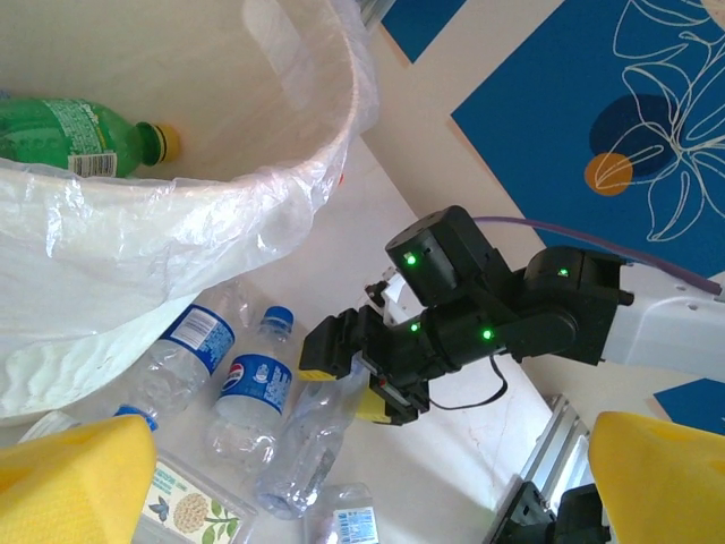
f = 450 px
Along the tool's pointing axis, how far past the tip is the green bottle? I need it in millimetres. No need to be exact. 210
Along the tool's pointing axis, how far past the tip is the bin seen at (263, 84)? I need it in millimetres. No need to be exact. 238
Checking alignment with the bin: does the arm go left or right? left
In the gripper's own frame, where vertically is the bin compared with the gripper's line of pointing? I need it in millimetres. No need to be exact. 57 up
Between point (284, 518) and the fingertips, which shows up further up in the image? the fingertips
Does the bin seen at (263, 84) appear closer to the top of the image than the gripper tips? yes
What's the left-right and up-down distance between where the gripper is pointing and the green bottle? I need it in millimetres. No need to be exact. 176 left, 29 up
